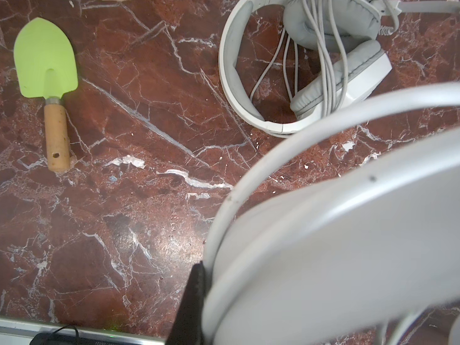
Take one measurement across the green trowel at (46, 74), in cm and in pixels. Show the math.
True span ~ 19.3 cm
Edge pixels: (35, 18), (67, 169)
Span in pixels = sqrt((67 - 35)**2 + (169 - 18)**2) = 154 px
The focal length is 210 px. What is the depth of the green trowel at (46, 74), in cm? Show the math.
Depth = focal length * true span / span in pixels = 210 * 19.3 / 154 = 26.3 cm
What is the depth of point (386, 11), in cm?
23.4
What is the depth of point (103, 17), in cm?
29.0
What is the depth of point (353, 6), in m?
0.227
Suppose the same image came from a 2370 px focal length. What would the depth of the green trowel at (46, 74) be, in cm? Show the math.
Depth = focal length * true span / span in pixels = 2370 * 19.3 / 154 = 297.0 cm
